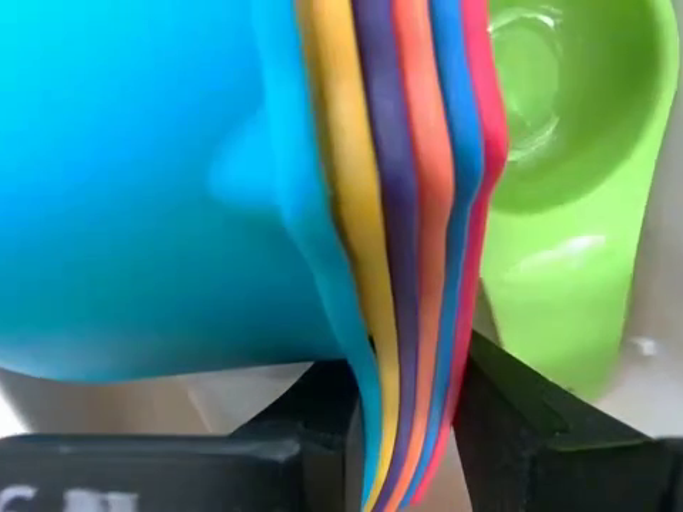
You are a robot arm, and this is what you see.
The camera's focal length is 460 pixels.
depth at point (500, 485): 6.8cm
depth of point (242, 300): 7.9cm
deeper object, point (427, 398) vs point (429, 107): point (427, 398)
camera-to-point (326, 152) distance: 5.9cm
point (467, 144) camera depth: 6.3cm
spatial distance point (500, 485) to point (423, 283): 3.3cm
